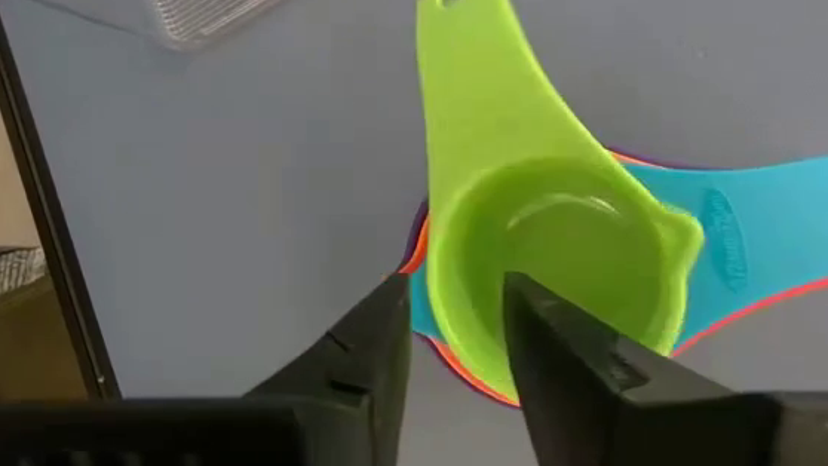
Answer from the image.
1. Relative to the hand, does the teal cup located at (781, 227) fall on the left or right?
right
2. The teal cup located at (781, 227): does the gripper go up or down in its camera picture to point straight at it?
up
